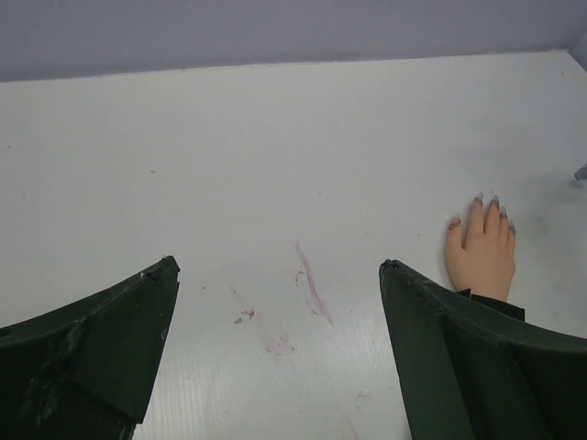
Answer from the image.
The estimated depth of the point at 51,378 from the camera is 7 cm.
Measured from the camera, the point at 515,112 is 65 cm away.
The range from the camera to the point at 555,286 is 48 cm.
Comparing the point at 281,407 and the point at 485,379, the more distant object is the point at 281,407.
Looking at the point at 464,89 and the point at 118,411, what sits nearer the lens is the point at 118,411.
